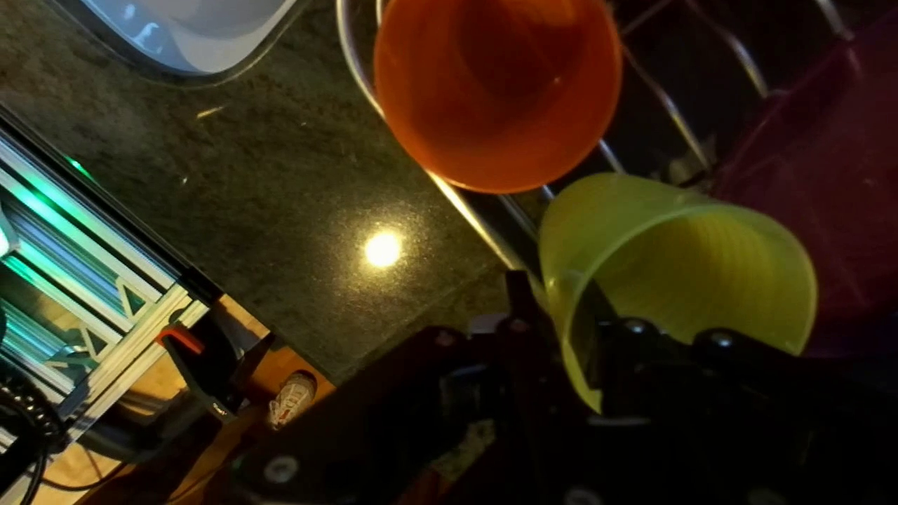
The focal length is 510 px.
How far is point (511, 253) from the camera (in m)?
0.21
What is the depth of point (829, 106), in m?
0.21
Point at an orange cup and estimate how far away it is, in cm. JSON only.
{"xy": [497, 69], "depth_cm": 22.2}
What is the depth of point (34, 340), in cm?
52.9
